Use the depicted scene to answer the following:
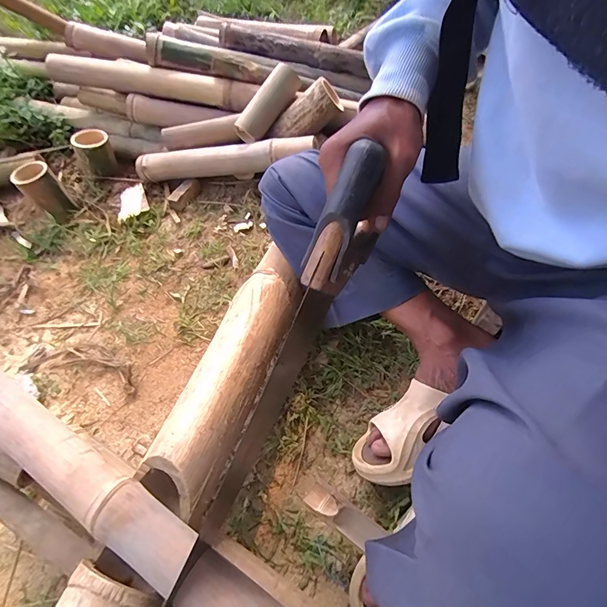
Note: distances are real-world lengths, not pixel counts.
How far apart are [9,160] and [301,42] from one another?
0.786m

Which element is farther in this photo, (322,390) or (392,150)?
(322,390)

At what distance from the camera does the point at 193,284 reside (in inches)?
31.08

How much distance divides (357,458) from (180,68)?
36.16 inches

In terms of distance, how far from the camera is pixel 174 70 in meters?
0.912

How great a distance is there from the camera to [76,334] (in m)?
0.729

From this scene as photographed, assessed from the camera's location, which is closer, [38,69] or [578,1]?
[578,1]

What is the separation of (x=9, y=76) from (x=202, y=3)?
0.658 metres

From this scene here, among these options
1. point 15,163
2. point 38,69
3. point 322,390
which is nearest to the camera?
point 322,390

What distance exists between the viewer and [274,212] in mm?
593

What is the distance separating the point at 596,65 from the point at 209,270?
0.712 m

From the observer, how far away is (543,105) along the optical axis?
233mm

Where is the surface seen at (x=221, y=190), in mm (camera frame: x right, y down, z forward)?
(-196, -272, 938)

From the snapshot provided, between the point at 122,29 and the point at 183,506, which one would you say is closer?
the point at 183,506

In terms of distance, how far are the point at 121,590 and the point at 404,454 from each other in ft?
1.080

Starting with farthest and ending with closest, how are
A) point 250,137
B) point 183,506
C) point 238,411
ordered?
point 250,137, point 238,411, point 183,506

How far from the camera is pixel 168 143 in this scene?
3.025ft

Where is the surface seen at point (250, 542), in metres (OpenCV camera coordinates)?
(-0.072, 0.321, 0.527)

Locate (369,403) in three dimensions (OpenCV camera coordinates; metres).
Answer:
(0.105, 0.160, 0.624)

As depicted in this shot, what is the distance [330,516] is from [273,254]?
0.391 metres

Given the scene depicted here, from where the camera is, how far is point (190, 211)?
35.77 inches

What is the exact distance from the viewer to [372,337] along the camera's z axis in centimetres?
67.9

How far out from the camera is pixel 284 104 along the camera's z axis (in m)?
0.860
